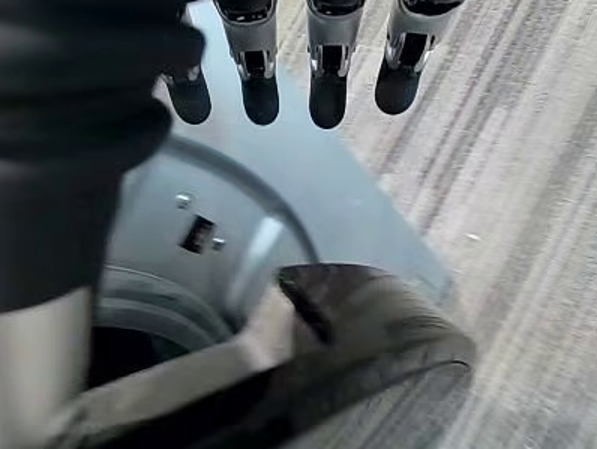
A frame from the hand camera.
what is distance of point x=524, y=367 to the camera
Roughly is fine.
Answer: 52 cm
Is the camera more than 5.7 cm away from point x=69, y=355? (Y/N)
Answer: Y
Identify the one closer to the camera: point x=555, y=290 or point x=416, y=229.
Answer: point x=555, y=290
Report the point-to-point distance between point x=555, y=290 and point x=491, y=54. Roughly is fine.
Answer: 31 cm
